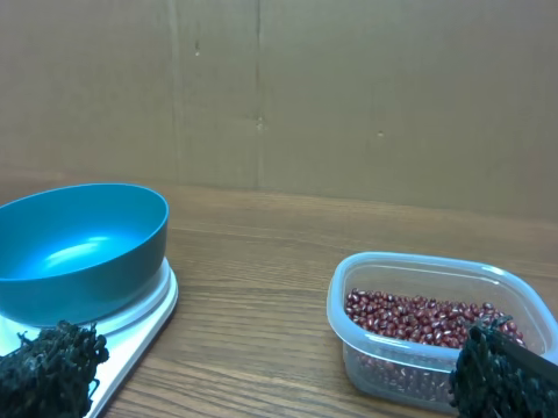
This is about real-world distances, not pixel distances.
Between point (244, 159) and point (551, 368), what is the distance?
586 millimetres

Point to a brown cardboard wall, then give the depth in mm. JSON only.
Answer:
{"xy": [378, 94], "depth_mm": 549}

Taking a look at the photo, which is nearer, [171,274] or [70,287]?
[70,287]

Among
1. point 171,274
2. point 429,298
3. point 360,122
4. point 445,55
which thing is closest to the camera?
point 429,298

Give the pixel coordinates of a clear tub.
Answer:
(441, 366)

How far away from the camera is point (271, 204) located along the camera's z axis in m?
0.600

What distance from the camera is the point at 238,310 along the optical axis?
37.5 cm

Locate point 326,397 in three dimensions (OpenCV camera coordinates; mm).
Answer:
(36, 144, 286)

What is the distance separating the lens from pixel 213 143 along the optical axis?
2.080 ft

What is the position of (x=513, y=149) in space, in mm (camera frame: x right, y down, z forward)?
(337, -86, 537)

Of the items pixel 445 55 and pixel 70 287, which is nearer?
pixel 70 287

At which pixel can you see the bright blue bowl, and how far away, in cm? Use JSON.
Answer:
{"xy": [59, 251], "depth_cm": 38.0}

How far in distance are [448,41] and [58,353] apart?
1.862 feet

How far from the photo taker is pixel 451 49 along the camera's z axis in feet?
1.660

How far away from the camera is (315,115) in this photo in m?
0.580

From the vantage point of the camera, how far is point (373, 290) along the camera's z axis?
0.338 meters

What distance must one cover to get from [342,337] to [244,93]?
44.0 cm

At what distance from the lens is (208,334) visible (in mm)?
344

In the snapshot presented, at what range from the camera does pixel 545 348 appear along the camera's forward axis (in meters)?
0.247

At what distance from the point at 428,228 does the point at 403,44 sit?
0.848 feet
